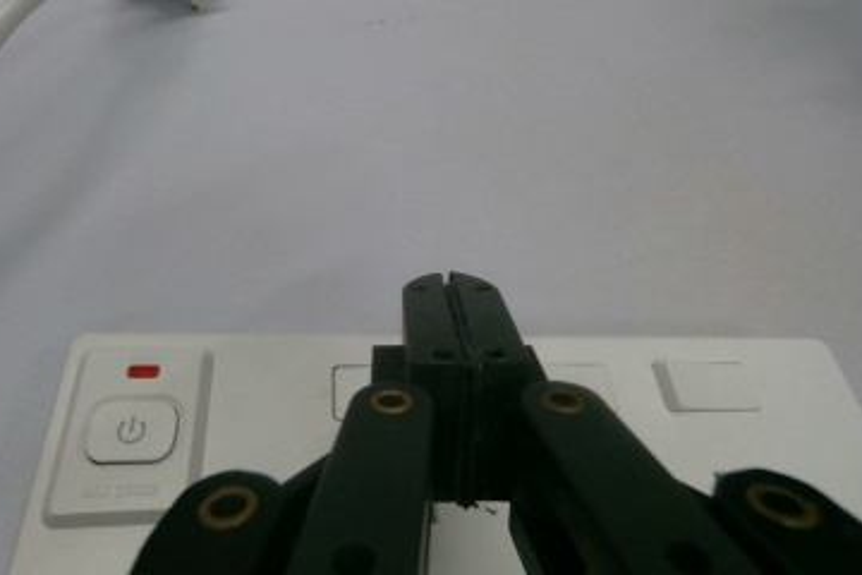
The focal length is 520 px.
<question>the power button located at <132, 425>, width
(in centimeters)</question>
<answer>1.7 cm</answer>
